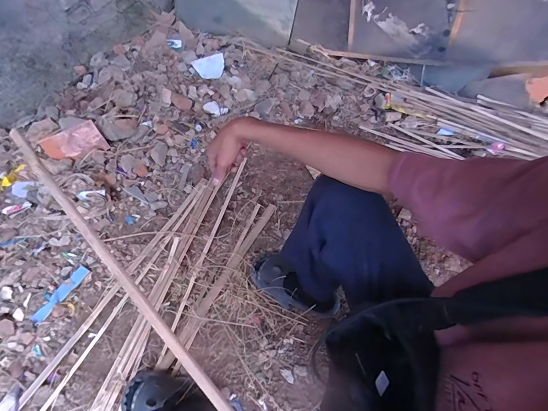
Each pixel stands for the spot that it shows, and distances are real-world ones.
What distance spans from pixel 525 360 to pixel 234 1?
1.748 metres

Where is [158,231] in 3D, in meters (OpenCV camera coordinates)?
(-0.412, 0.093, 1.068)

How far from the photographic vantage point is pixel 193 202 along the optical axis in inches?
43.57

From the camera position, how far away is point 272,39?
1.533 m

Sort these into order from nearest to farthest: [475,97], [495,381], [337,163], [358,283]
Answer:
[495,381] → [337,163] → [358,283] → [475,97]

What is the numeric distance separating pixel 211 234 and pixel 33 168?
70.7cm

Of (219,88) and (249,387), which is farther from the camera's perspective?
(219,88)

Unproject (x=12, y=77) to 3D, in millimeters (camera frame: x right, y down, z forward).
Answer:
(-1051, -514, 1203)

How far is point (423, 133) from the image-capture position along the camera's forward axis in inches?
49.11

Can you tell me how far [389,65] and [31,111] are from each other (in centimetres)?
159.2

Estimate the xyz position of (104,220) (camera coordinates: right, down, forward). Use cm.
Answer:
(-59.8, 5.2, 105.6)

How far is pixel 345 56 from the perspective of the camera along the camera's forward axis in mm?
1432

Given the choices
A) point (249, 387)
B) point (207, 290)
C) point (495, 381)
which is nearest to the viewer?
point (495, 381)

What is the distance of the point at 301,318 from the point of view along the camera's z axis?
2.984ft

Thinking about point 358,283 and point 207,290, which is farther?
point 207,290

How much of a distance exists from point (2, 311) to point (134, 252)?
38.6 centimetres

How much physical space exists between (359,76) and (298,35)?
0.366 metres

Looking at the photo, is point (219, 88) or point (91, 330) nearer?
point (91, 330)

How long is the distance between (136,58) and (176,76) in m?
0.233

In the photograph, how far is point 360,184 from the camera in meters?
0.485

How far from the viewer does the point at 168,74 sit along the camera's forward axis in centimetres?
141.2

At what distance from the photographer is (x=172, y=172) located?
1.184 metres

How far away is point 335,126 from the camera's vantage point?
131.4cm
